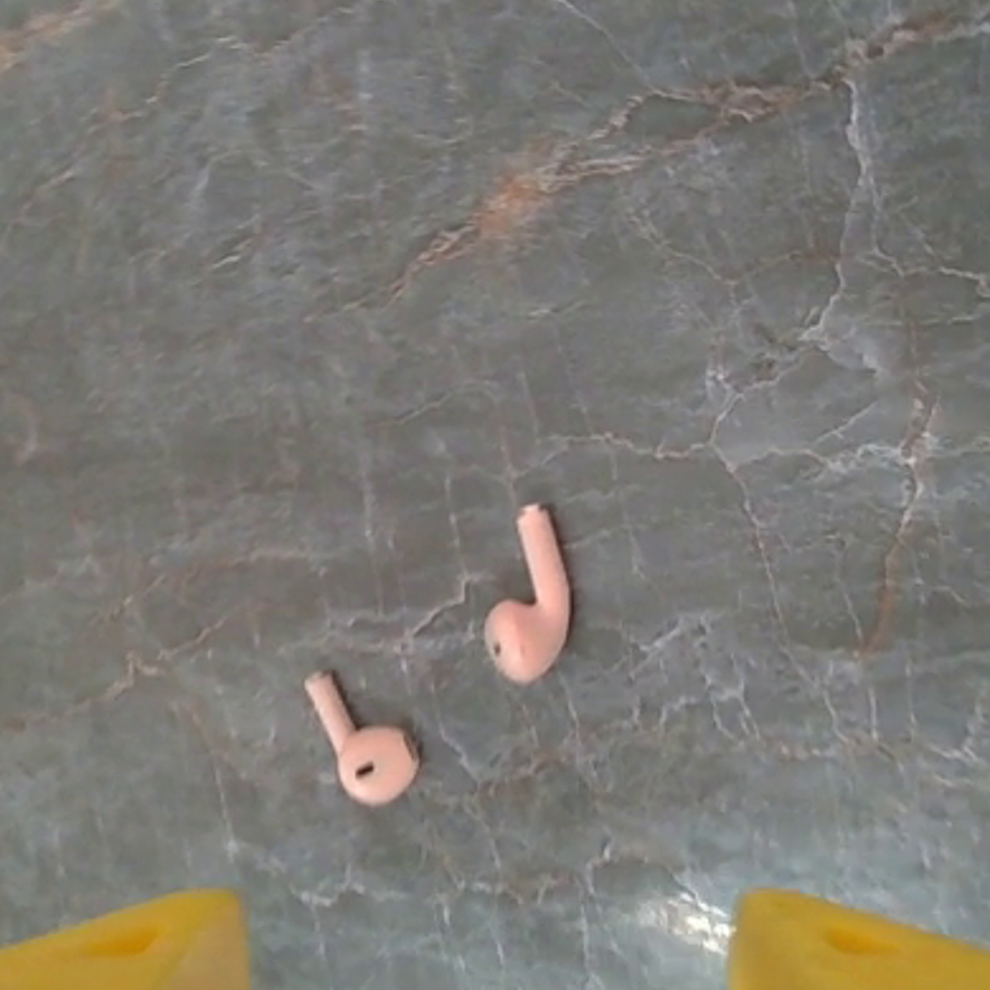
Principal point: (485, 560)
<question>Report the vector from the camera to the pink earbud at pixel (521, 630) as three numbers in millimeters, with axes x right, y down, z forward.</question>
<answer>(7, 13, 181)</answer>
